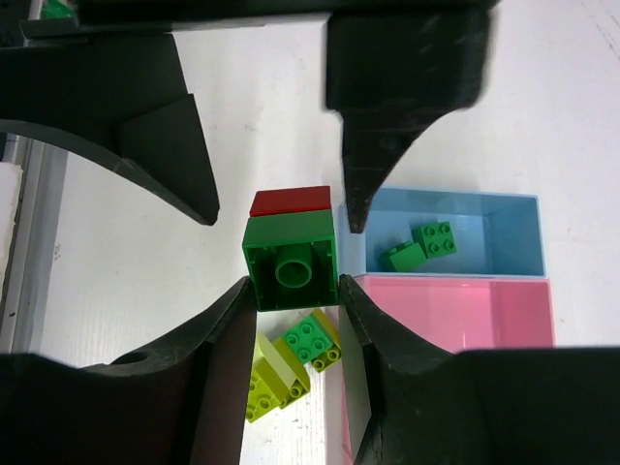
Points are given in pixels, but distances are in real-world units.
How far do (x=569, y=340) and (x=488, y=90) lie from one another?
286mm

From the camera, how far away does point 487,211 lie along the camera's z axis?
15.03 inches

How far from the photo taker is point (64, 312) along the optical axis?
321mm

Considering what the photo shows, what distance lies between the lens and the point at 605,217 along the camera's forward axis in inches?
16.99

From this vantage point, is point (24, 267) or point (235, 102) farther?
point (235, 102)

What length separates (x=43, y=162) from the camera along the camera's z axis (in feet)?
1.116

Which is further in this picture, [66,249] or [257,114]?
[257,114]

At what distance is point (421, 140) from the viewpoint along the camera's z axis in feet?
1.341

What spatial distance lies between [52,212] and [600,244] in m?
0.559

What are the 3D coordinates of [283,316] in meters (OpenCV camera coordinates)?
(-0.026, 0.074, 0.351)

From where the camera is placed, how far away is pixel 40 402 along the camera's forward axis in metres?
0.035

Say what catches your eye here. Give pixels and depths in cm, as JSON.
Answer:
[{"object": "blue tray", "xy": [460, 197], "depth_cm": 33.8}, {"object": "pink tray", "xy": [455, 314], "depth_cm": 37.6}]

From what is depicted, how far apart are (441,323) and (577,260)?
180mm

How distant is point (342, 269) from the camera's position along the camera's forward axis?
0.358 m

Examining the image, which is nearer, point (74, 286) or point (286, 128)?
point (74, 286)

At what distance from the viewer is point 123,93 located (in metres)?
0.115

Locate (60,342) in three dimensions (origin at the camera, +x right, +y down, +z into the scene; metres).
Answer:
(-0.210, 0.089, 0.316)

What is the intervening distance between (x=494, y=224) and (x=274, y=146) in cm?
23.6
